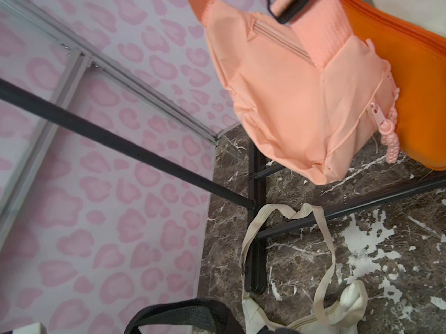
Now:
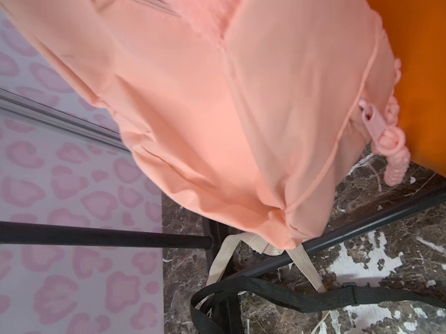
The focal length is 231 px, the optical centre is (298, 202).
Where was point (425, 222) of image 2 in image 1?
[415, 206]
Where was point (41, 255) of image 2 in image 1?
[126, 192]
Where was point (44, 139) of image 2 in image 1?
[143, 109]
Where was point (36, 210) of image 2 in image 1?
[128, 159]
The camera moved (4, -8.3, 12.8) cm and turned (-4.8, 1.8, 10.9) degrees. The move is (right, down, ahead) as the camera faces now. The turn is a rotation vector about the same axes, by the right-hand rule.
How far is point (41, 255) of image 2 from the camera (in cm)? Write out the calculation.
Match in image 1: (126, 192)
Lens distortion: small
Corrected for the turn = (126, 192) rotated by (4.8, -1.8, -10.9) degrees = (114, 207)
Disparity in x = 114 - 41 = 73 px
Pixels from centre = 114 - 298 = -184 px
Depth = (focal length · move right - pixels from centre · move ahead) / disparity = (231 · 4 - (-184) · 12.8) / 73 = (924 - (-2355.2)) / 73 = 3279.2 / 73 = 44.9 cm
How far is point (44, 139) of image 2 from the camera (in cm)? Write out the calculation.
Match in image 1: (143, 109)
Lens distortion: small, but non-square pixels can throw off triangulation
Depth ≈ 49.1 cm
